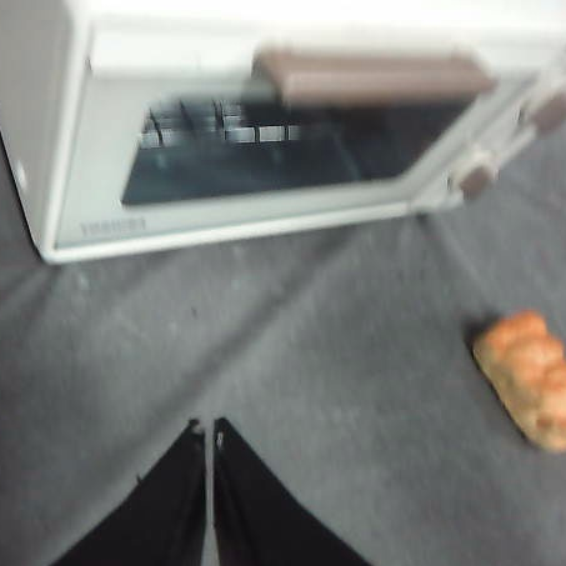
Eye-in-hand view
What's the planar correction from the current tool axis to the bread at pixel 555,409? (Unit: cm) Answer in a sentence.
Aligning the claw with the bread at pixel 555,409 in the tool frame takes 24.3 centimetres right and 14.1 centimetres down.
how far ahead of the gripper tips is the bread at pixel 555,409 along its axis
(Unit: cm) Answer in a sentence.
The fingertips would draw even with the bread at pixel 555,409 after a forward move of 23.5 centimetres.
